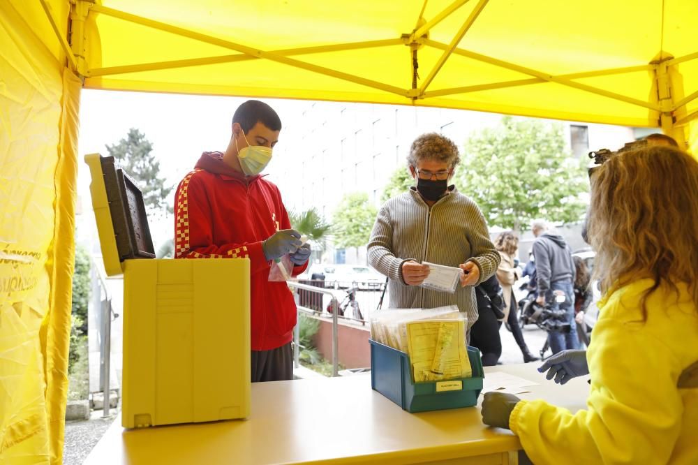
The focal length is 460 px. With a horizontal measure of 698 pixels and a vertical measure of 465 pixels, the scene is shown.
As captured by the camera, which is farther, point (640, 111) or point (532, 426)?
point (640, 111)

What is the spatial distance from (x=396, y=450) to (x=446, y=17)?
2.32m

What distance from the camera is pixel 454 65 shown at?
2.89 metres

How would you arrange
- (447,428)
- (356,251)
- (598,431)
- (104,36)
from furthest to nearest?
(356,251), (104,36), (447,428), (598,431)

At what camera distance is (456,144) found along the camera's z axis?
2.49 metres

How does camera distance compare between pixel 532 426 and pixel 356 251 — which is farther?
pixel 356 251

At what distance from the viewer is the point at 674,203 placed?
103 cm

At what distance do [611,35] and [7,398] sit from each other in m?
3.58

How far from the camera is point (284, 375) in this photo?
1864 mm

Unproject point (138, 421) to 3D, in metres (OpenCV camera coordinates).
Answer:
(-0.53, 0.48, 1.16)

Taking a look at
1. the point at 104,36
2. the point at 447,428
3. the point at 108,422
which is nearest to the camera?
the point at 447,428

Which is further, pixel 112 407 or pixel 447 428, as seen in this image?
pixel 112 407

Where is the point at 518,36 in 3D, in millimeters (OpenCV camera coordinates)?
(1041, -1199, 2811)

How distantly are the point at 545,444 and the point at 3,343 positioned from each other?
5.87ft

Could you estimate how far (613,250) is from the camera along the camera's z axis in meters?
1.08

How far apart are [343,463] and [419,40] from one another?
247 cm

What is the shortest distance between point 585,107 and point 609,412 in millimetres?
2913

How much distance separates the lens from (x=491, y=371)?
1741 mm

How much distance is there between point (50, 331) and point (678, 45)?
3948 mm

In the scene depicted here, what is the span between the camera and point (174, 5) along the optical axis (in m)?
2.35

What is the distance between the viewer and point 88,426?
421 centimetres

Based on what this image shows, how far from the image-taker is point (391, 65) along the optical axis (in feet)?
9.43

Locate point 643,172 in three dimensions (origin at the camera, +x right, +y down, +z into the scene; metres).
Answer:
(0.68, -0.14, 1.05)
